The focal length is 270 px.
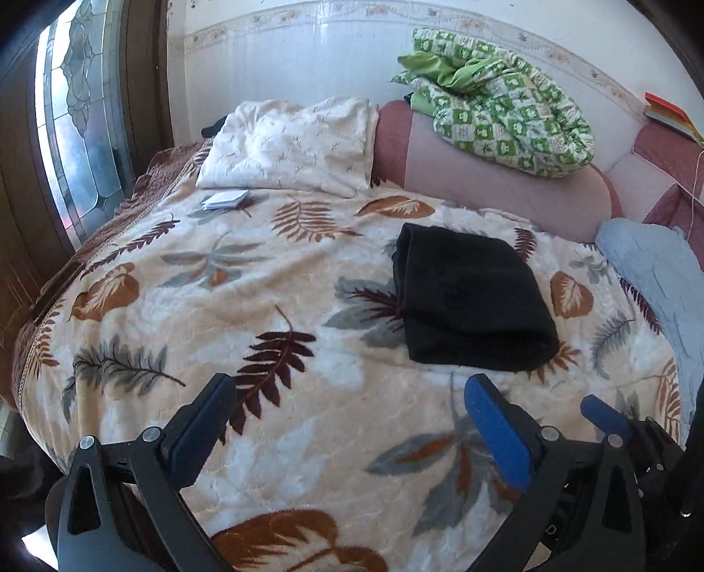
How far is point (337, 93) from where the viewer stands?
2.354 ft

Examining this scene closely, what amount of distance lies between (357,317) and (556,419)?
24.7 centimetres

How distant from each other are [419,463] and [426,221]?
1.363ft

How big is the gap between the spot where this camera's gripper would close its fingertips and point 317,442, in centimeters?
10.5

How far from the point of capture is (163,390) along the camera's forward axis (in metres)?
0.195

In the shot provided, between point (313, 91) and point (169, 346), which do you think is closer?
point (169, 346)

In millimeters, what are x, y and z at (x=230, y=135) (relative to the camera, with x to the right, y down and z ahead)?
(-289, -385, 521)

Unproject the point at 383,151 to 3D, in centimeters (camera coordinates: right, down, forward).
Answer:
(7.8, -34.0, 57.0)

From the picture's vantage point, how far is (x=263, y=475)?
0.165 m

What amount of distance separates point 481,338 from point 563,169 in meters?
0.500

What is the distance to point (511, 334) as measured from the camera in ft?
0.765

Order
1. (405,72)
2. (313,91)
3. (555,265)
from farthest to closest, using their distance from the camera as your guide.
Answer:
(313,91), (405,72), (555,265)

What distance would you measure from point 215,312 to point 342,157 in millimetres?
406

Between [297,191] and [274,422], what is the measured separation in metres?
0.443

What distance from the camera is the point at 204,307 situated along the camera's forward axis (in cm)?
25.6

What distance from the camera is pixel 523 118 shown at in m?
0.382

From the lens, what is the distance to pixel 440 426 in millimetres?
205

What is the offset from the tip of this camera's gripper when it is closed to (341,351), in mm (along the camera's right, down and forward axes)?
(-9, 18, 123)

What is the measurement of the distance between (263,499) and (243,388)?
9.9cm

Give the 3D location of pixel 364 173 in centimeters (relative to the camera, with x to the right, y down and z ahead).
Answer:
(3.1, -26.7, 54.8)

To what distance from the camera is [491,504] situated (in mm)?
149

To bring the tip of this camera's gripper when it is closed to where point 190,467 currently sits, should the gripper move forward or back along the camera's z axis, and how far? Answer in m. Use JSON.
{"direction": "back", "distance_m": 0.070}

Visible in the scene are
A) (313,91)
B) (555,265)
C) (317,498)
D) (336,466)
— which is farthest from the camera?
(313,91)

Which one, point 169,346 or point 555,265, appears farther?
point 555,265

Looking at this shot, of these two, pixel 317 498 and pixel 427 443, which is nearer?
pixel 317 498

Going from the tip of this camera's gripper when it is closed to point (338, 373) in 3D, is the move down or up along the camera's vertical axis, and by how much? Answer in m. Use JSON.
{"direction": "down", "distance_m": 0.035}

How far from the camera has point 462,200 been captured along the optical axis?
1.902 feet
